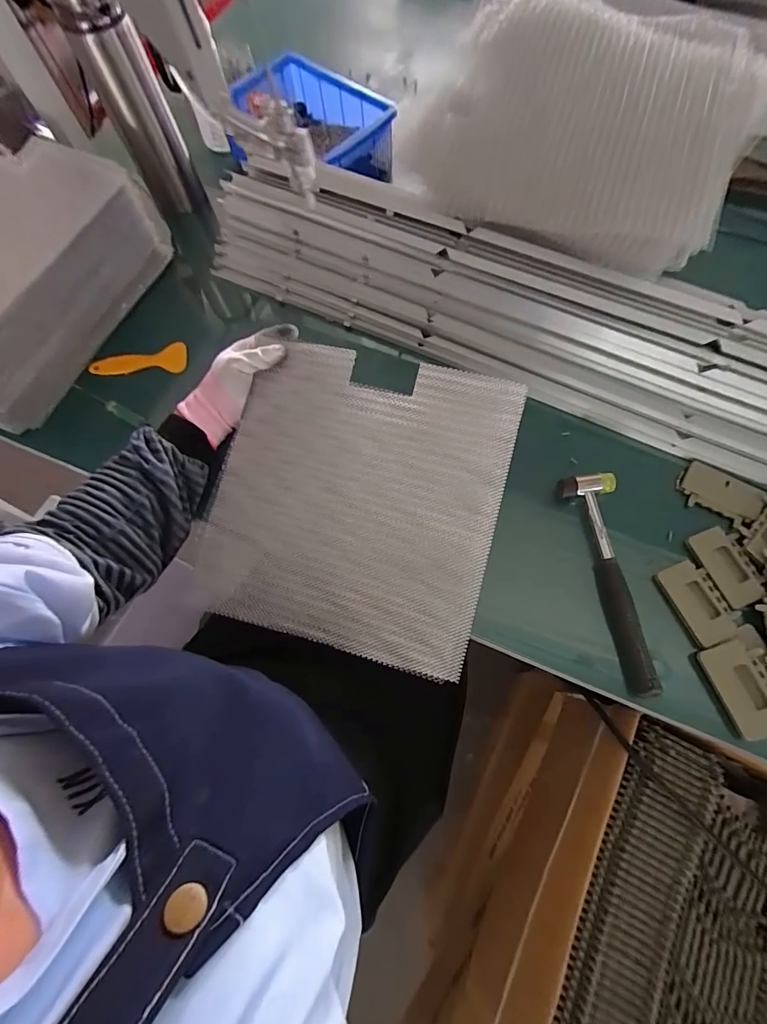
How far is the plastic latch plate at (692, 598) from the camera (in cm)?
43.9
